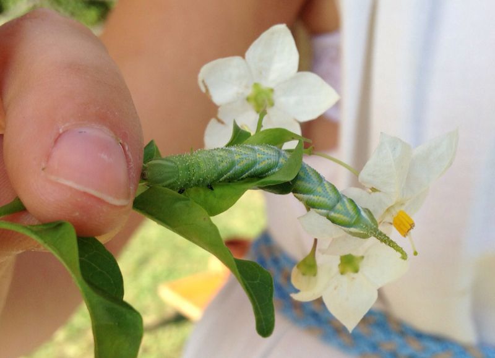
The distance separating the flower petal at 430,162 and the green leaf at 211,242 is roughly 0.038 metres.
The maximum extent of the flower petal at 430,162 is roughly 0.014 metres.
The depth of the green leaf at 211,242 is 0.120 metres.
